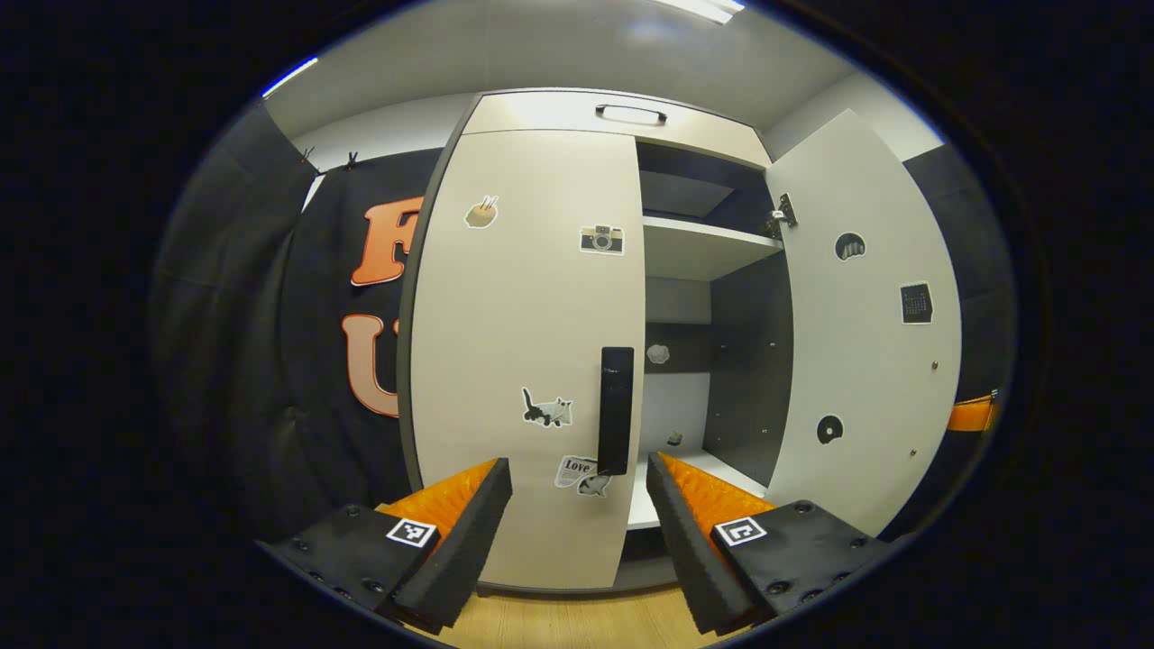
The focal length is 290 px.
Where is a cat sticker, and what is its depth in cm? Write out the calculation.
Location: (551, 413)
Opposite edges: (525, 404), (571, 417)
Apparent size = sqrt((571 - 525)^2 + (417 - 404)^2) = 48 px
Real size: about 4.8 cm
Depth = focal length * real size / apparent size = 290 * 4.8 / 48 = 29.0 cm
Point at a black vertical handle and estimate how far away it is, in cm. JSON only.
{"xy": [615, 354], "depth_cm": 24.8}
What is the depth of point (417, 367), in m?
0.270
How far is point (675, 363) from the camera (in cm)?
59.6
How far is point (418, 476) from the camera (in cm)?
25.8
